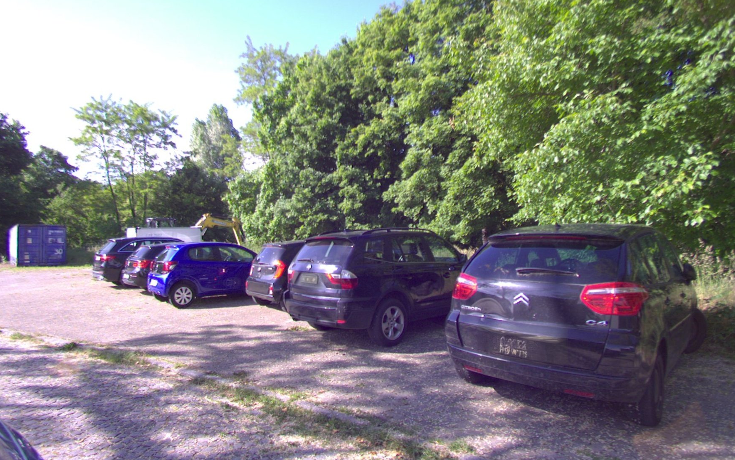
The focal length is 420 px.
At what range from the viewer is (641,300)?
129 inches

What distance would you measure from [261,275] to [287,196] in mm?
23392

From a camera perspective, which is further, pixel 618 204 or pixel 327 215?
pixel 327 215

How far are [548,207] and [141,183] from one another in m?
44.4

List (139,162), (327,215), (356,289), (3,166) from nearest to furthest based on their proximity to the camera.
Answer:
1. (356,289)
2. (327,215)
3. (3,166)
4. (139,162)

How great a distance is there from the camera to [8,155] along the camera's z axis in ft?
122

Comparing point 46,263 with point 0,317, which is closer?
point 0,317

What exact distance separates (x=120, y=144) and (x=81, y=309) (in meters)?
42.2

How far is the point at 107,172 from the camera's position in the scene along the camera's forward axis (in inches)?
1544

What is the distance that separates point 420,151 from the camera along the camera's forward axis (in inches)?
929

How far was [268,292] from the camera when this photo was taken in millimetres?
8136

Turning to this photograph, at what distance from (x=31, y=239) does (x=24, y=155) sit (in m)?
16.3

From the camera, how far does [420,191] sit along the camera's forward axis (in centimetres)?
2104

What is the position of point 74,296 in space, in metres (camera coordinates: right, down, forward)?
(-8.53, 1.89, 11.81)

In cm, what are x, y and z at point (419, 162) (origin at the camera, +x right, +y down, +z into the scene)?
(247, -312, 2015)

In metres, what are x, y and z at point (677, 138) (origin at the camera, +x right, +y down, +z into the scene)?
(6.73, -1.92, 9.48)

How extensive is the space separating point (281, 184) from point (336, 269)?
26.8 meters

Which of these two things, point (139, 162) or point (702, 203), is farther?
point (139, 162)

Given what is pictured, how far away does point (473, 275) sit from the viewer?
4.07 metres

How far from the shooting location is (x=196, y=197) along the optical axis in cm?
4358

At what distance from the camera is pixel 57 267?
84.9 feet

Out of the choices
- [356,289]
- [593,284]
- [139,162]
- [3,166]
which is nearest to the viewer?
[593,284]

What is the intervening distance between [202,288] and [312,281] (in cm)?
455
